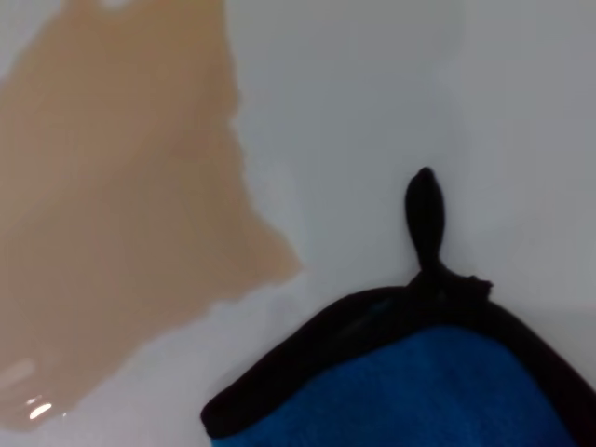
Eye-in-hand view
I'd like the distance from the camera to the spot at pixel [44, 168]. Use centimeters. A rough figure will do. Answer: 19cm
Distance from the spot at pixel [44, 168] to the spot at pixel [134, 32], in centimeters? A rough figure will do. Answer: 6cm
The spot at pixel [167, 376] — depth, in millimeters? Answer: 179mm
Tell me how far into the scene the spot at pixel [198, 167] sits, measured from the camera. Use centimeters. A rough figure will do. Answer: 20cm
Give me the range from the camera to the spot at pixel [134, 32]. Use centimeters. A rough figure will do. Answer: 21cm
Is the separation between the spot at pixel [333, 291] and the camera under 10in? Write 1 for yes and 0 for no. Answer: 1
